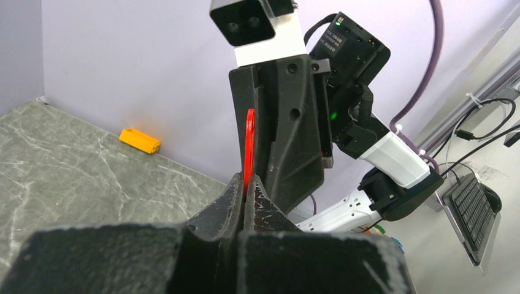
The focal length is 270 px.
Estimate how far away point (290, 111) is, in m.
0.18
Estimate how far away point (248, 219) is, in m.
0.09
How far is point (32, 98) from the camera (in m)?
0.74
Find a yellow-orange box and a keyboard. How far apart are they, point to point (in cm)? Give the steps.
Yellow-orange box: pixel (132, 137), depth ~ 76.2 cm
Keyboard: pixel (465, 199), depth ~ 62.0 cm
Difference in the image plane ~ 86.7 cm
Depth difference = 76.2 - 62.0 = 14.2 cm
Distance = sqrt(difference in the image plane**2 + depth difference**2) = sqrt(86.7**2 + 14.2**2) = 87.9 cm
